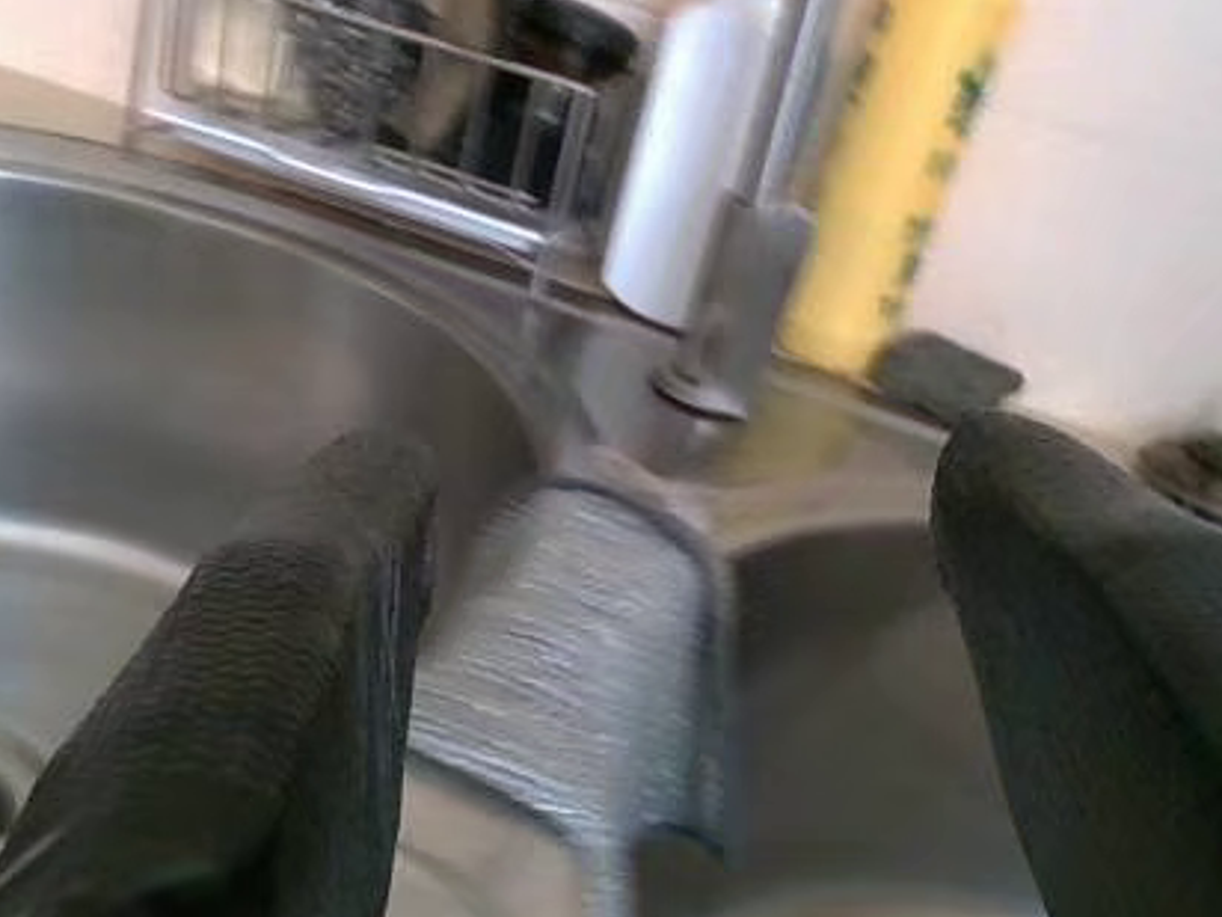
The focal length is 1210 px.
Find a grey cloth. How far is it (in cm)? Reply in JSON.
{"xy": [567, 651], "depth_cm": 26.1}
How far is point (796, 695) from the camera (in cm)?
37.1
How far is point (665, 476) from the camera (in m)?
0.367
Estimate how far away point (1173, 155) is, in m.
0.454
